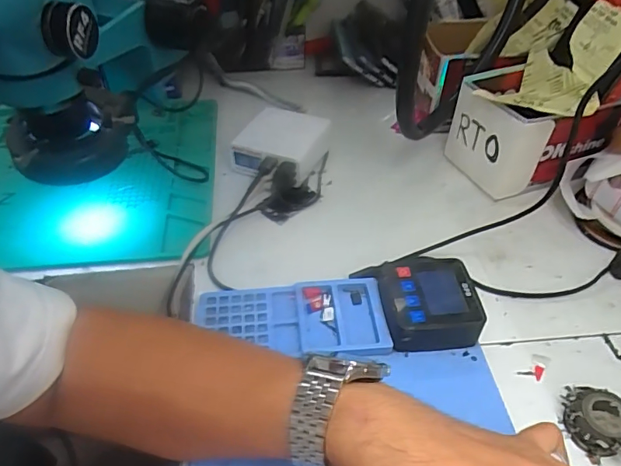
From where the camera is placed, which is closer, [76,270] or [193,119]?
[76,270]

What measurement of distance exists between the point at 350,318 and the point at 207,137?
1.073ft

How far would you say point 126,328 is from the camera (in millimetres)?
307

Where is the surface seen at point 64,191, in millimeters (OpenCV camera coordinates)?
(-273, -45, 520)

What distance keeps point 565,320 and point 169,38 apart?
0.44 metres

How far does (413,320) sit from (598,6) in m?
0.34

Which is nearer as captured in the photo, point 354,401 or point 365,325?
point 354,401

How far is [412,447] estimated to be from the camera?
0.721 feet

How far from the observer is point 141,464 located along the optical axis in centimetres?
47.7

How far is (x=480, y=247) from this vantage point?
469mm

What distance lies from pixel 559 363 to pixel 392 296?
140 millimetres

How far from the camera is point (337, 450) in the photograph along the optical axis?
9.04 inches

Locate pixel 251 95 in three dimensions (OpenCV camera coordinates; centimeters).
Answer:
(-8.6, -19.5, 69.9)

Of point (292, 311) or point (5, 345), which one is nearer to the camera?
point (5, 345)

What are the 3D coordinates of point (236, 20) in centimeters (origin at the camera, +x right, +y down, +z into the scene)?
(-11.0, -31.1, 72.8)

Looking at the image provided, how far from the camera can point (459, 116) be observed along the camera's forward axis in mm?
535

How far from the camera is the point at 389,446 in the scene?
22.0 centimetres

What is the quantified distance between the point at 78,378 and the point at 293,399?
0.15 m

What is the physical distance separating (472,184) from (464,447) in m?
0.36

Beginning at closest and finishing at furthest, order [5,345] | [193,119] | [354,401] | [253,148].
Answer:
[354,401] → [5,345] → [253,148] → [193,119]

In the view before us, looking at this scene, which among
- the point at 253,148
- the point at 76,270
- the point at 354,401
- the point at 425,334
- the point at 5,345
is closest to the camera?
the point at 354,401

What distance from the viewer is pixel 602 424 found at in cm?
31.5

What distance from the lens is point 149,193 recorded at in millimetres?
524
